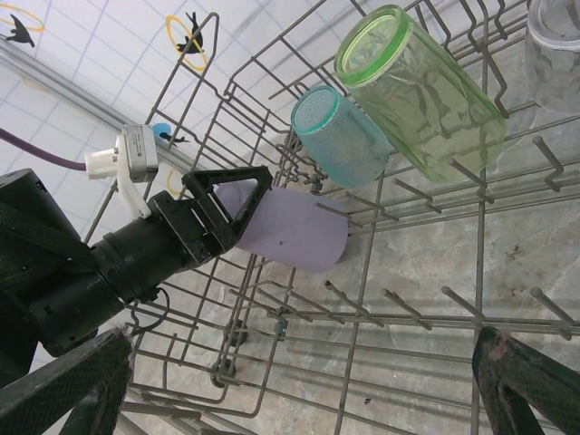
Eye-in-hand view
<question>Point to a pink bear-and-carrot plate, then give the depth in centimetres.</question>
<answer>I don't see a pink bear-and-carrot plate.</answer>
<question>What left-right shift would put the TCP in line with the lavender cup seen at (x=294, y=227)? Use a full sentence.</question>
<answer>Taken left-right from the claw, the lavender cup seen at (x=294, y=227) is located 0.4 centimetres to the left.</answer>
